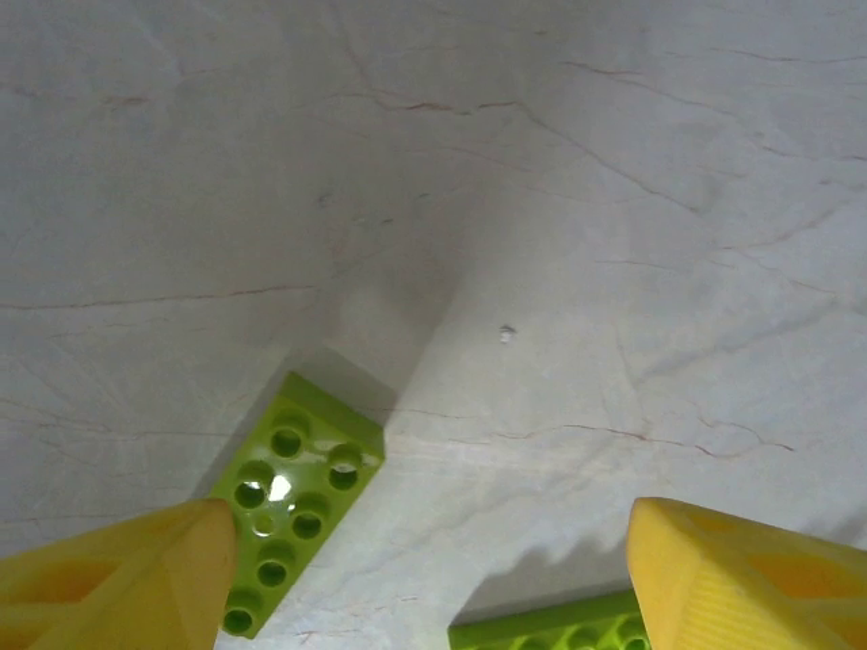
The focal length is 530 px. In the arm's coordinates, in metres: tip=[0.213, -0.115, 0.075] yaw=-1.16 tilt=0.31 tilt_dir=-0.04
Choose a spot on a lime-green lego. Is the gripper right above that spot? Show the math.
Lime-green lego: pixel (312, 454)
Going straight down, the gripper lands at: (399, 414)
Error right in the image ≈ -0.024 m
Error up in the image ≈ -0.002 m
Image right, in the arm's axes = (cos(yaw), sin(yaw)) = (cos(-1.16), sin(-1.16)) = (0.399, -0.917)
Image up, in the arm's axes = (-sin(yaw), cos(yaw)) = (0.917, 0.399)
Move = error right × image right + error up × image up = -0.024 × (0.399, -0.917) + (-0.002) × (0.917, 0.399) = (-0.011, 0.021) m
Target = tip + move = (0.213, -0.115) + (-0.011, 0.021) = (0.202, -0.094) m
Length of the move = √((-0.011)² + 0.021²) = 0.024 m
Lined up (within 0.02 m)? 0.024 ≥ 0.02, so no
